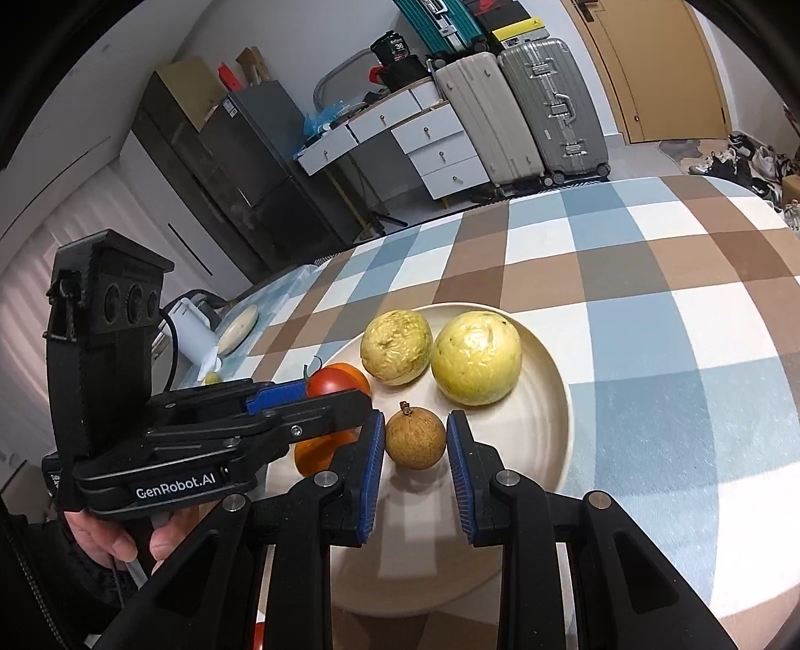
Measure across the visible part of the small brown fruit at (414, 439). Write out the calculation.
Real span ≈ 2.7 cm
Edges: (403, 468), (426, 409)
Apparent span = √((426 − 403)² + (468 − 409)²) = 63 px
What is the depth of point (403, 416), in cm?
12.8
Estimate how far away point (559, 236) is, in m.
0.248
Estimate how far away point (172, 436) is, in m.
0.094
